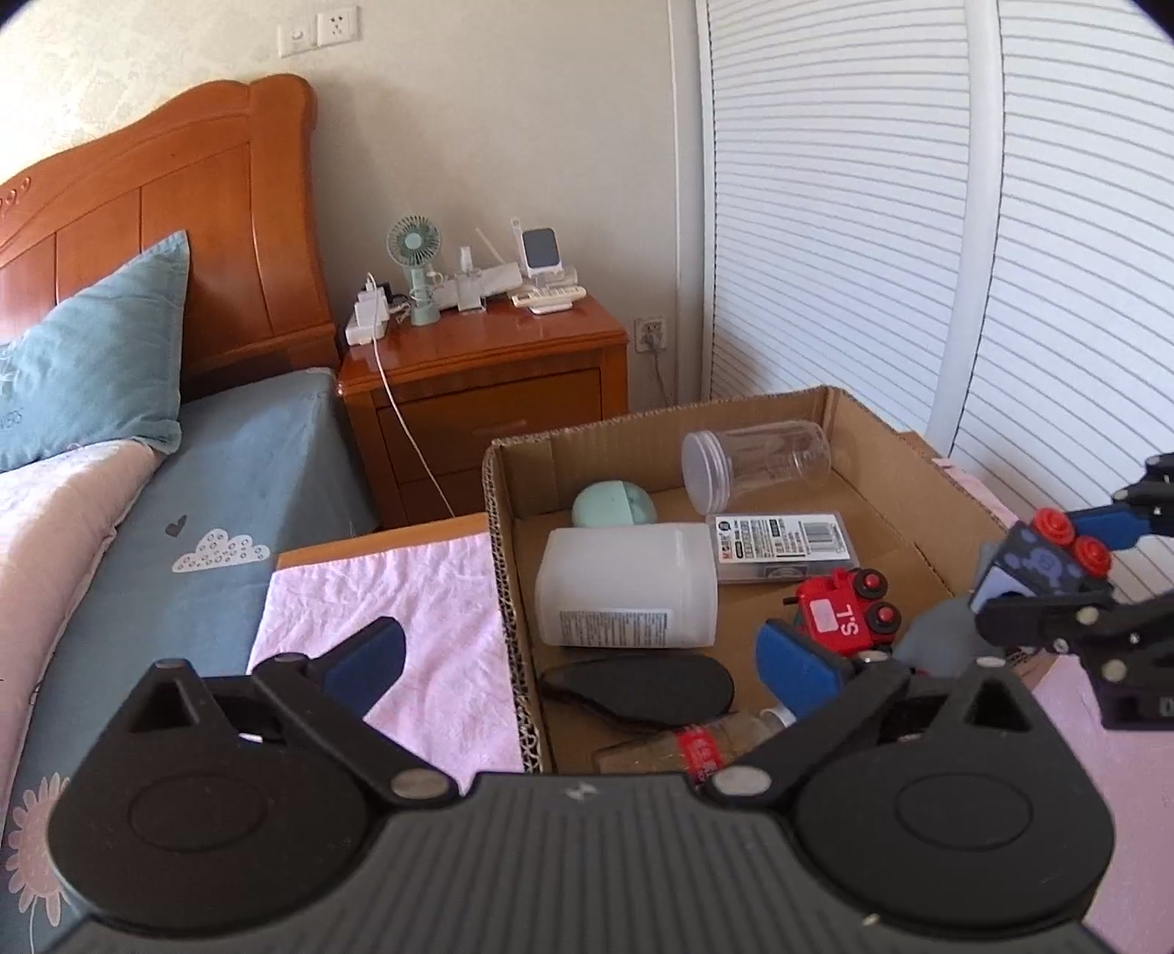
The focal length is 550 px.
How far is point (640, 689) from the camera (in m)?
0.233
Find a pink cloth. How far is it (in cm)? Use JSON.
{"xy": [450, 707], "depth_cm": 26.3}
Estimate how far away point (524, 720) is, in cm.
17.2
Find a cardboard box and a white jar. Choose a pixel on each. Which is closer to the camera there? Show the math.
Cardboard box: pixel (915, 525), depth ≈ 29.7 cm
White jar: pixel (613, 588), depth ≈ 24.3 cm
Depths: 24.3 < 29.7
Answer: white jar
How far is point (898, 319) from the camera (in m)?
0.672
